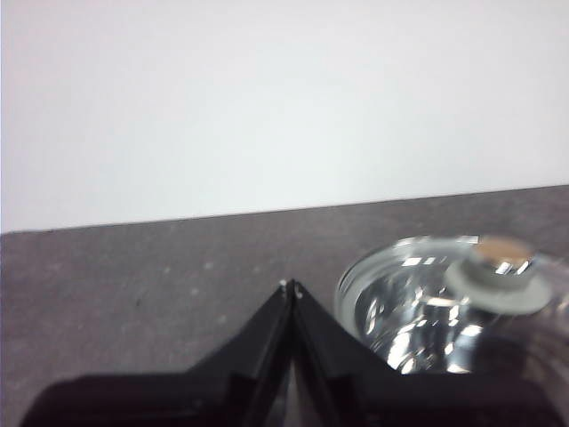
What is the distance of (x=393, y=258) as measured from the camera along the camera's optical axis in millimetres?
397

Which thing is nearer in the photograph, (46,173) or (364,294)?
(364,294)

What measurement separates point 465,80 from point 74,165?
0.75 m

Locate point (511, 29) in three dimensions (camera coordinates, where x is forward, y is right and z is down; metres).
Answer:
(0.749, 0.407, -0.341)

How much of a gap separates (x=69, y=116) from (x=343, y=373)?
753 mm

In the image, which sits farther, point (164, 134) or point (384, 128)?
point (384, 128)

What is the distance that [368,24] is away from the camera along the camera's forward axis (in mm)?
705

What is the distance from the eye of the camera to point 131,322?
52.4cm

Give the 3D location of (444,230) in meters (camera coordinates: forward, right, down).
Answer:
(0.722, 0.272, 0.030)

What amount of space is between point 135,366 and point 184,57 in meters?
0.49

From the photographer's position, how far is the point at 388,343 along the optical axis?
0.39 meters

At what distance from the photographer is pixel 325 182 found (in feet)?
2.73

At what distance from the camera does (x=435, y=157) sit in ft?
2.78

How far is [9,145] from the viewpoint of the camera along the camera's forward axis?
0.69 m

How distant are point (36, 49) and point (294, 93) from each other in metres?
0.42

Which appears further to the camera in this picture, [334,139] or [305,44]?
[334,139]

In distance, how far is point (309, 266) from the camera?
0.64m

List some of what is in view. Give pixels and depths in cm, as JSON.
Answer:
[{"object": "lid", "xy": [418, 303], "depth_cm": 40.7}]
